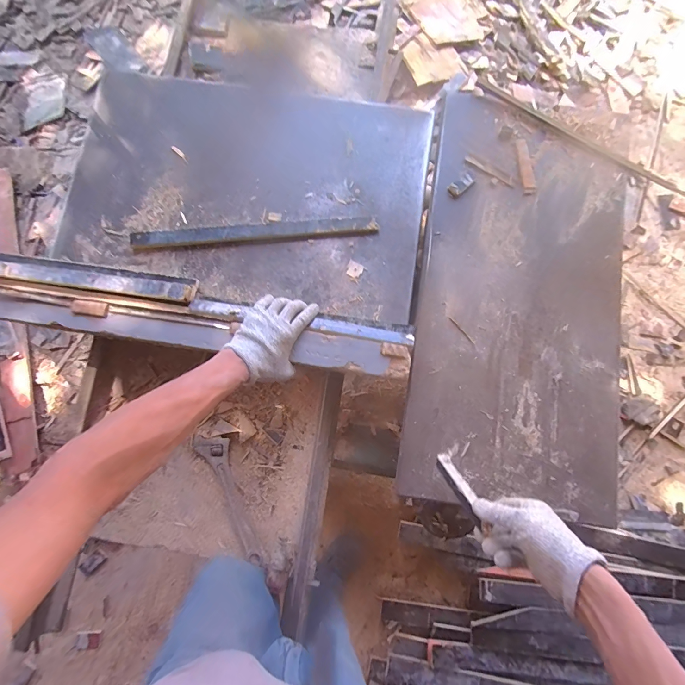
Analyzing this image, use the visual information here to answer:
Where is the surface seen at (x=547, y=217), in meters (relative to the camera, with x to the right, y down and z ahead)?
(0.405, -0.247, 0.688)

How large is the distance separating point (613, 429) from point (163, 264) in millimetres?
918

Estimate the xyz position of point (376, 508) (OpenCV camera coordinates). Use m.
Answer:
(0.122, 0.606, 1.273)

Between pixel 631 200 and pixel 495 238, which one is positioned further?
pixel 631 200

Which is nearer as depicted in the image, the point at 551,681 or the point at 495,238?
the point at 495,238

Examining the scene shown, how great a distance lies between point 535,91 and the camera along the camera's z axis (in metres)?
1.378

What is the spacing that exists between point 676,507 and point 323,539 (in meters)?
1.330

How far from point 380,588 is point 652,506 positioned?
1073 mm

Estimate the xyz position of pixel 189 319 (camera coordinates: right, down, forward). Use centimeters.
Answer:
(-27.7, -4.2, 63.0)

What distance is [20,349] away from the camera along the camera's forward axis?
139.0cm

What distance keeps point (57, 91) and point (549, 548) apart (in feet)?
8.384

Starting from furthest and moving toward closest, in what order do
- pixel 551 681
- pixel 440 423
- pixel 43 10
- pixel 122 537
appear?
pixel 43 10
pixel 551 681
pixel 122 537
pixel 440 423

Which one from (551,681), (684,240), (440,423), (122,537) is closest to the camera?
(440,423)

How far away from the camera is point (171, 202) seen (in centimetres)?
73.9

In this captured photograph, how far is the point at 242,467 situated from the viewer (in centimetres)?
72.2

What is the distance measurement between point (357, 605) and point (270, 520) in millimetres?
913

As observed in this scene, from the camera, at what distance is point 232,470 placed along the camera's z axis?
28.45 inches

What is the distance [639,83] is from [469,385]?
1.711m

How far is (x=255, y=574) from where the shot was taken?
0.668m

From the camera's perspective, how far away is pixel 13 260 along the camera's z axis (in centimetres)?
70.5

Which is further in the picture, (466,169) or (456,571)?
(456,571)

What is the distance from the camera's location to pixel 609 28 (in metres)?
1.547

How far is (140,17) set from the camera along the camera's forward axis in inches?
68.14
